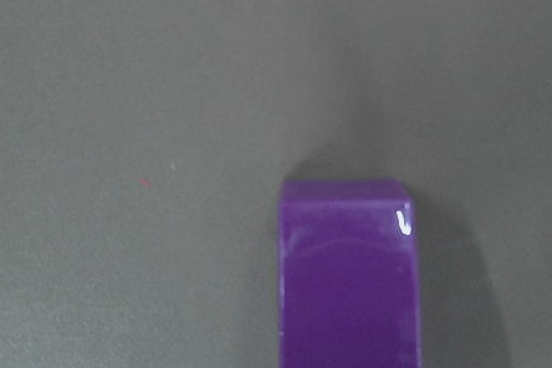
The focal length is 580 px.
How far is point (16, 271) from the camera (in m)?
0.17
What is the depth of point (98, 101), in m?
0.16
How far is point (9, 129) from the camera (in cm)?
16.3
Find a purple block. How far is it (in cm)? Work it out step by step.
Location: (349, 325)
Edges: (281, 314), (418, 314)
Span in the image = 418 - 281 = 137 px
Real span: about 3.3 cm
Distance = focal length * real span / span in the image = 580 * 3.3 / 137 = 14.0 cm
